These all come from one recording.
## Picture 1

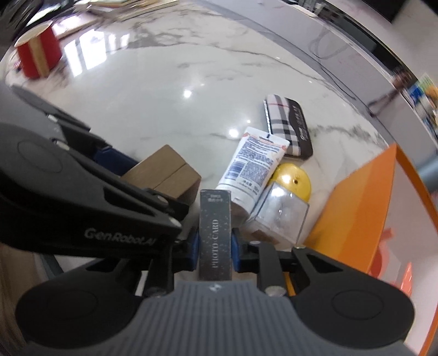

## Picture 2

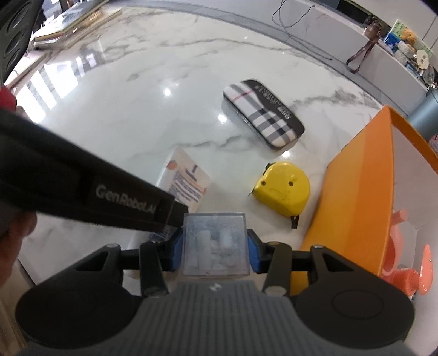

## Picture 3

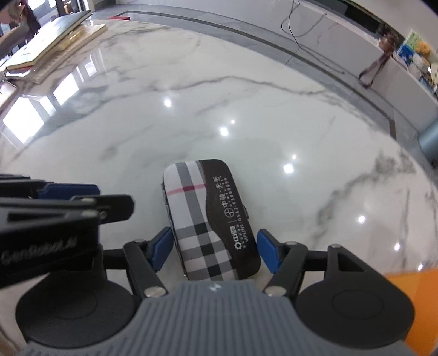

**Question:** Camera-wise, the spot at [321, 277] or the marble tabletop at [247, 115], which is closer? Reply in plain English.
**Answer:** In the depth comparison of the spot at [321, 277] and the marble tabletop at [247, 115], the closer one is the spot at [321, 277].

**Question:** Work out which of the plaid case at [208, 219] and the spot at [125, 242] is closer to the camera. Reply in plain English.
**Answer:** In this photo, of the plaid case at [208, 219] and the spot at [125, 242], the one closer to the camera is the plaid case at [208, 219].

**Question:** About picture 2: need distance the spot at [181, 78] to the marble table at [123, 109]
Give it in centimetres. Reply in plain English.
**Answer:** The marble table at [123, 109] lies at a distance from the spot at [181, 78] of about 9.4 centimeters.

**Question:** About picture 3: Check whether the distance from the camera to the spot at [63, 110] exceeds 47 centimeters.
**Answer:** Nope

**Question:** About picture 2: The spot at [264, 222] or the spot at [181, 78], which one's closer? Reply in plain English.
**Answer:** Depth-wise, of the spot at [181, 78] and the spot at [264, 222], the nearer is the spot at [264, 222].

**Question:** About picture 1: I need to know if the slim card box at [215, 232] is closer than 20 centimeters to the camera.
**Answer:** Yep

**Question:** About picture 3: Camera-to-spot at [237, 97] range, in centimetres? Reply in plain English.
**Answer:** The distance from the camera to the spot at [237, 97] is 23.9 centimeters.

